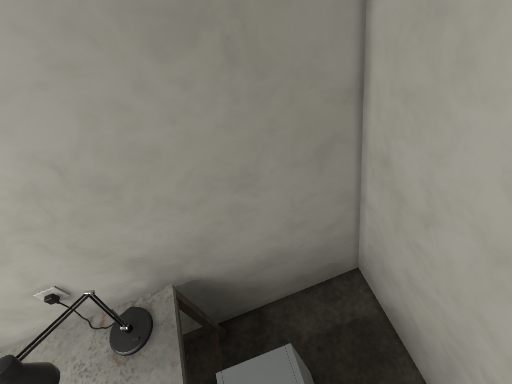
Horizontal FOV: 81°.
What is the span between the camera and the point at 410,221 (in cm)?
90.2

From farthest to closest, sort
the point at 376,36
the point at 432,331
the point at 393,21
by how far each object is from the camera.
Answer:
the point at 432,331, the point at 376,36, the point at 393,21

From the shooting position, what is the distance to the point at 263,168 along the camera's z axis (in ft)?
3.193

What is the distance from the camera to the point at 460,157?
0.591 metres

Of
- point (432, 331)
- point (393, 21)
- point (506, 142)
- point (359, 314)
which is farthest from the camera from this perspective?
point (359, 314)

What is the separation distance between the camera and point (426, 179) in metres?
0.734

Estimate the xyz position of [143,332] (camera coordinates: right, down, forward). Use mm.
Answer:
(-412, 514, 1100)

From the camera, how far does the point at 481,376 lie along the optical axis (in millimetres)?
850

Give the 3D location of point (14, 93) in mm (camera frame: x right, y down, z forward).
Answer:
(-496, -202, 617)

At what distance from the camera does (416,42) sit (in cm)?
58.5

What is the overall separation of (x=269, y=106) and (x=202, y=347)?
1.468 metres

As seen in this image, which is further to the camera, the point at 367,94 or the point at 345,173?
the point at 345,173

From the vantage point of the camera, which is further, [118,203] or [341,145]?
[341,145]

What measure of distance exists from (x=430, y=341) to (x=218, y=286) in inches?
35.41

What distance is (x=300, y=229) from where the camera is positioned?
1.297 m

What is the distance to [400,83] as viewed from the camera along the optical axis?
26.97 inches

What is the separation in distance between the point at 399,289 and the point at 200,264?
827mm

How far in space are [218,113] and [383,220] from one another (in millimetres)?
722

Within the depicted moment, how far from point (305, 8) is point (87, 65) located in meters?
0.480

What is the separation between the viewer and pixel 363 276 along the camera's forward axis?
1.731 metres

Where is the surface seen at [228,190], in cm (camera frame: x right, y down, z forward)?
(-9.1, -0.5, 99.9)

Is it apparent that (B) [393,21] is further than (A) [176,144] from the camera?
No

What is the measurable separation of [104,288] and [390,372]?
134.5 cm
